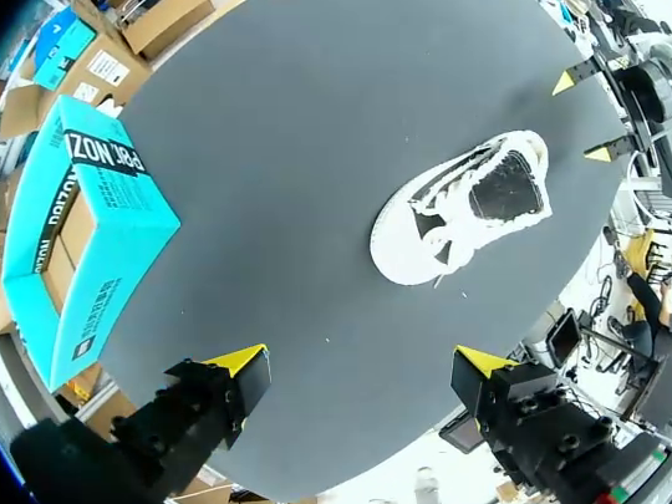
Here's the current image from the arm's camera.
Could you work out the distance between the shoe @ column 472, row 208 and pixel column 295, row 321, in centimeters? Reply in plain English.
Going straight from the shoe @ column 472, row 208 to pixel column 295, row 321 covers 22.6 centimeters.
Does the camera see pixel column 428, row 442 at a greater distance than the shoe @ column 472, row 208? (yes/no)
Yes
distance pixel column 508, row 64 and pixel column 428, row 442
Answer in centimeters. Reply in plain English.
Measured in 3D, the distance from pixel column 508, row 64 to pixel column 428, row 442 is 175.7 centimeters.
